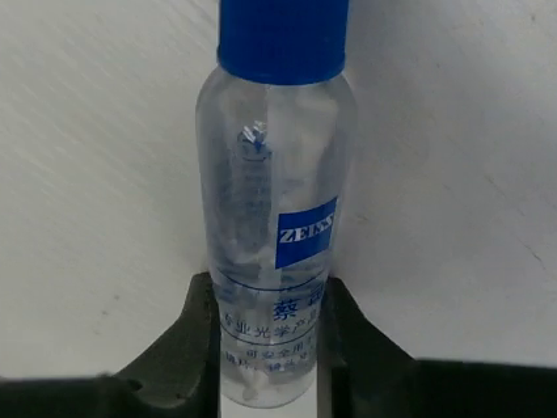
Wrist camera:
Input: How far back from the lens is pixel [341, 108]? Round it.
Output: about 4 inches
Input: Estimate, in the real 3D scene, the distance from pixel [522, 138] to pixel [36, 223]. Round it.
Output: about 5 inches
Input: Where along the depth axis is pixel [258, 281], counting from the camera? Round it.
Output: about 4 inches
